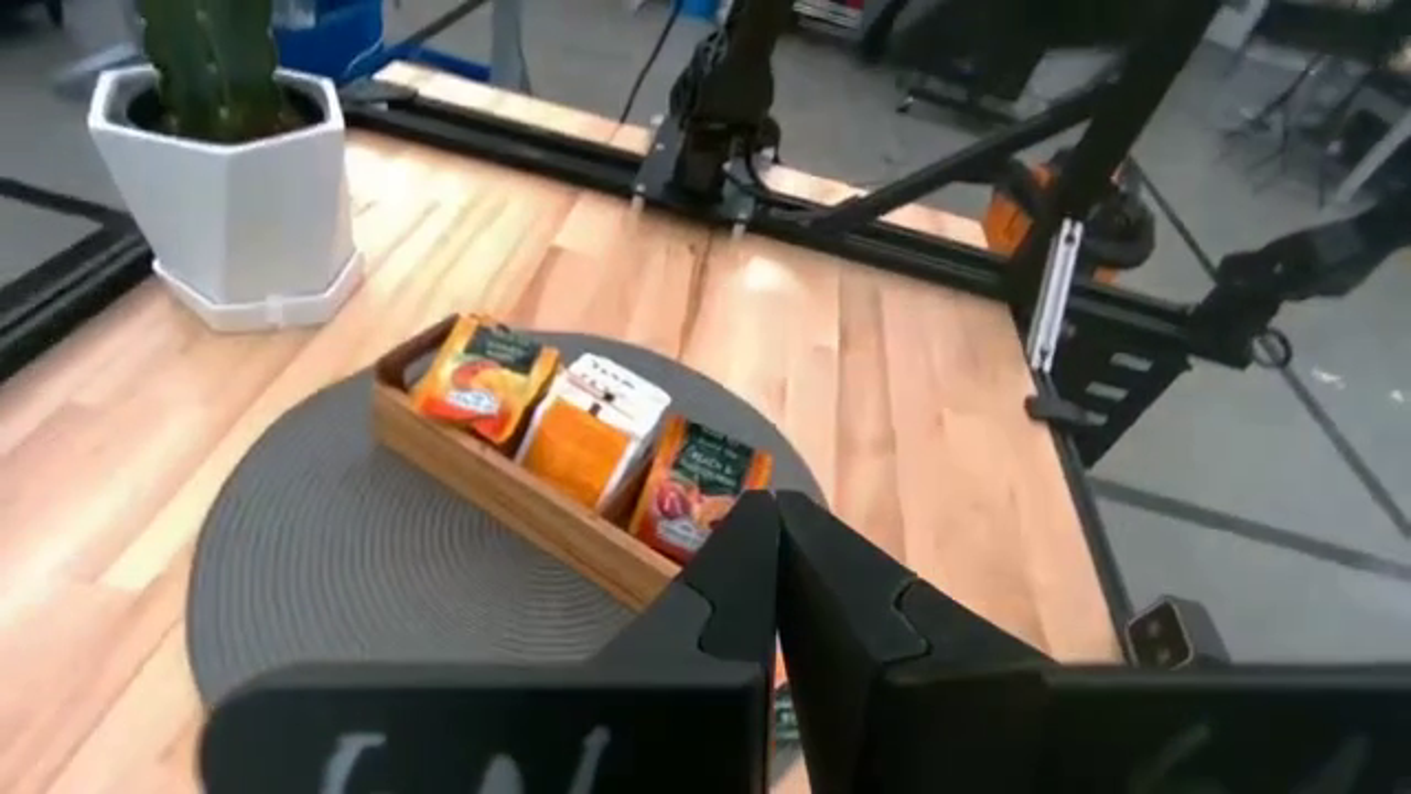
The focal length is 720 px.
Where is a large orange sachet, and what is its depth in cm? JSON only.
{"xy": [477, 393], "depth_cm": 42.1}
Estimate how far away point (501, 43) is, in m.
2.125
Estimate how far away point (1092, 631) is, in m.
0.477
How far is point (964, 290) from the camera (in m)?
0.777
